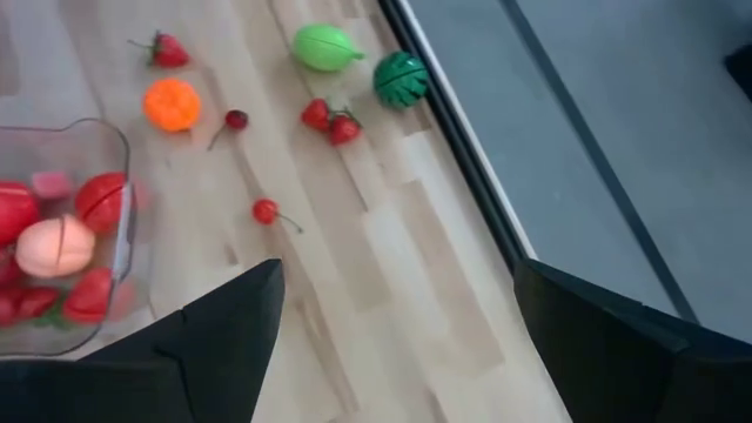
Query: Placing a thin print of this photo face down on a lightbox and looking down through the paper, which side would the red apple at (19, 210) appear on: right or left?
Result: Right
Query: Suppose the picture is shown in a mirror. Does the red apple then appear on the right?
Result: Yes
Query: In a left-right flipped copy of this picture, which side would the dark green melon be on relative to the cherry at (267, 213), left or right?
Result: Left
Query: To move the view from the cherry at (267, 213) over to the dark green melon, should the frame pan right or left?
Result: Right
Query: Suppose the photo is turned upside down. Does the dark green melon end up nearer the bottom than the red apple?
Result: Yes
